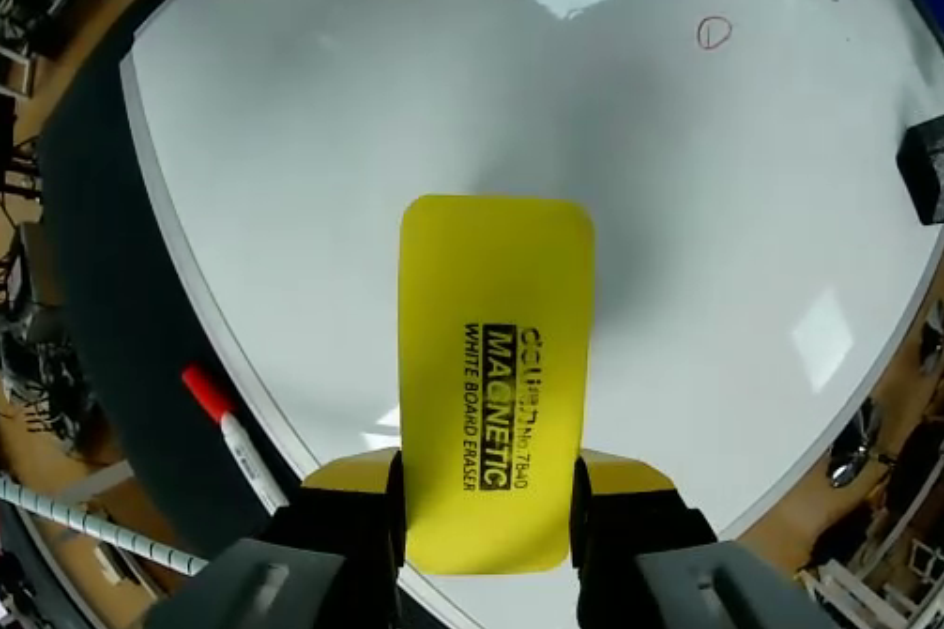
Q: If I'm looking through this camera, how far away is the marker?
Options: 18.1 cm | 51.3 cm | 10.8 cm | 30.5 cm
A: 18.1 cm
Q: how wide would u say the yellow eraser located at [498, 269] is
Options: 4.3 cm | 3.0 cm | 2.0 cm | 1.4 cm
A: 4.3 cm
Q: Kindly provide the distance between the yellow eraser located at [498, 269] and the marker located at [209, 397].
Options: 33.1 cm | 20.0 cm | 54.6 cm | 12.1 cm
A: 20.0 cm
